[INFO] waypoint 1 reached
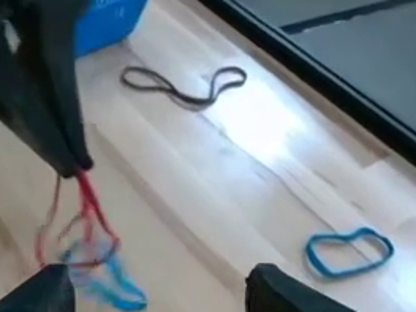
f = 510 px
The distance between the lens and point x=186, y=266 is 340 mm.
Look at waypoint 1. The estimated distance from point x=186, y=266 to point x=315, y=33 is 2315 mm.
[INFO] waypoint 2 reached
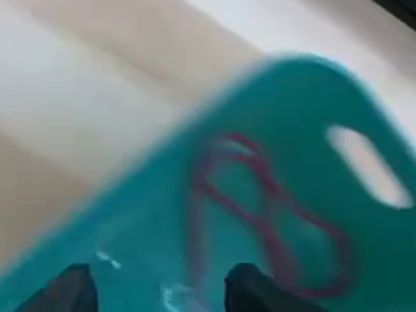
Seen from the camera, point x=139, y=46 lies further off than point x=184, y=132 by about 64 mm.
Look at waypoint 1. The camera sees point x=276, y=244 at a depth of 376 mm.
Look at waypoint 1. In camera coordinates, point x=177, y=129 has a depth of 439 mm.
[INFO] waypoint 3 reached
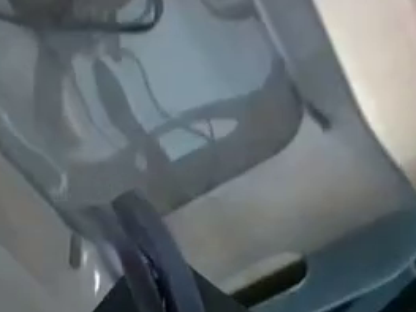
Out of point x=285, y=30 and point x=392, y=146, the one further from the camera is point x=392, y=146.
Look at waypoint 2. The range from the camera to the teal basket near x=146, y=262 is 195 mm.
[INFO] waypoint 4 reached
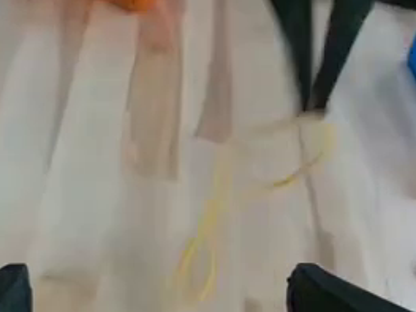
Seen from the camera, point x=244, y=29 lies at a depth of 517 mm.
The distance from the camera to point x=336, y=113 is 470 mm.
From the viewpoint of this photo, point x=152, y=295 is 294 mm away.
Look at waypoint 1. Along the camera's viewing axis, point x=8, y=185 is 345 mm out.
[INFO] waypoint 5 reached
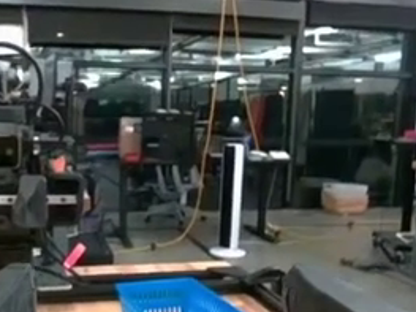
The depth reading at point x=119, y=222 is 4222 mm.
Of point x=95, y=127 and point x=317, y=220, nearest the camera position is point x=95, y=127.
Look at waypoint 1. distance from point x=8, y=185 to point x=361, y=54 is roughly 2333 mm
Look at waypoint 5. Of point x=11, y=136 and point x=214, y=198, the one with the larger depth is point x=214, y=198.
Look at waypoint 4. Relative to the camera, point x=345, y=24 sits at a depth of 250 mm.
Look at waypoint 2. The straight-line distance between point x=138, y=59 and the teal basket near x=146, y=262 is 81 mm.
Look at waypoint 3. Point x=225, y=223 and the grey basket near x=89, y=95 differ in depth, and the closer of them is the grey basket near x=89, y=95.
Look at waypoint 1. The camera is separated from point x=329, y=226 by 406 mm.
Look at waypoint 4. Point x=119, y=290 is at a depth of 289 mm.
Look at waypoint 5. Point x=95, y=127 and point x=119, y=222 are 812 mm apart.
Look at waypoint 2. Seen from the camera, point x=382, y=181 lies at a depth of 191 mm.
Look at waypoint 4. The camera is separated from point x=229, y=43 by 495 mm.
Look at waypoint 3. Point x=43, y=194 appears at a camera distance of 233 mm.
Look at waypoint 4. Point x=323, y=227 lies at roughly 373 mm from the camera.
